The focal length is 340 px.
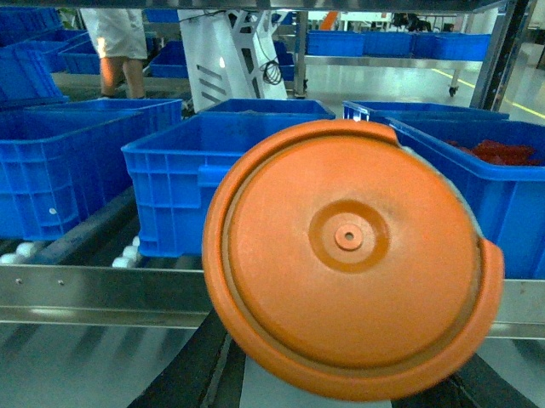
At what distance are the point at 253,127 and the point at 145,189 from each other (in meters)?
0.45

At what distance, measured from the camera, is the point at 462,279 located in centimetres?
6.6

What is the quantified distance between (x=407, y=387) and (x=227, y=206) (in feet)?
0.16

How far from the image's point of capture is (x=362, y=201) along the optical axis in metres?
0.07

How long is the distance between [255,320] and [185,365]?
16 millimetres

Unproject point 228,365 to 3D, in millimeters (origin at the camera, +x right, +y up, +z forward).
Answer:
(-10, -32, 71)

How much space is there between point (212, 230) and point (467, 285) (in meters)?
0.05

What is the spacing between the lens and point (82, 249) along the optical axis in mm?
529

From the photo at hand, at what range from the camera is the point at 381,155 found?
6.6 cm

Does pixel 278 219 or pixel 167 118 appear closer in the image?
pixel 278 219

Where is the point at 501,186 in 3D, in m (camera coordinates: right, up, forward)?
(0.276, 0.031, 0.422)

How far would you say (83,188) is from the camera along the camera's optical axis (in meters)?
0.60

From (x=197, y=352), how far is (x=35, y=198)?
0.59 meters

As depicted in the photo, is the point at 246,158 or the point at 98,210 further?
the point at 98,210

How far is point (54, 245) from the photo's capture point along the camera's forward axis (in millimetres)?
511

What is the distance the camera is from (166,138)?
61.5cm

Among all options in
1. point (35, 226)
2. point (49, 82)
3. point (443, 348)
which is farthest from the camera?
point (49, 82)

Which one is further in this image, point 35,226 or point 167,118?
point 167,118

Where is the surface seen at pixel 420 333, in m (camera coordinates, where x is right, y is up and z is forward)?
(0.027, -0.023, 0.066)

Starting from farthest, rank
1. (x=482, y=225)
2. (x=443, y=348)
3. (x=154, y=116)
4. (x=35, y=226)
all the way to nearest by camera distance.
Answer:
1. (x=154, y=116)
2. (x=35, y=226)
3. (x=482, y=225)
4. (x=443, y=348)

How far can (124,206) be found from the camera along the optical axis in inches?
25.99

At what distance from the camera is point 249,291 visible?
66 mm
